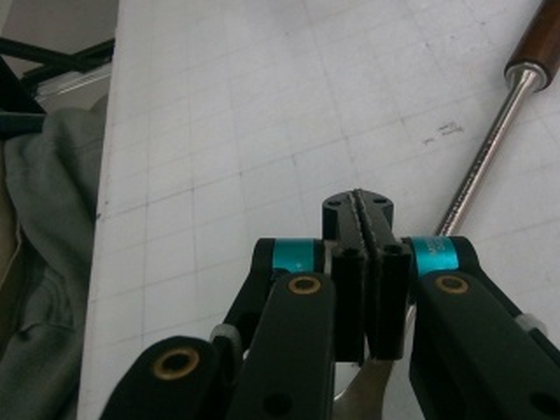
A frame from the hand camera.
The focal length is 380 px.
Is point (476, 384) nearer to the camera than point (328, 147), or the other way round? Tell me briefly.

Going with point (476, 384).

what is distance of point (14, 146) to the camera
Tell me briefly.

Maybe 33.3 centimetres.

depth of point (219, 132)
Tell me briefly.

18.4 centimetres from the camera.

Quick check: how far is point (476, 384) from point (300, 217)? Tell me briefly.

approx 10.4 centimetres

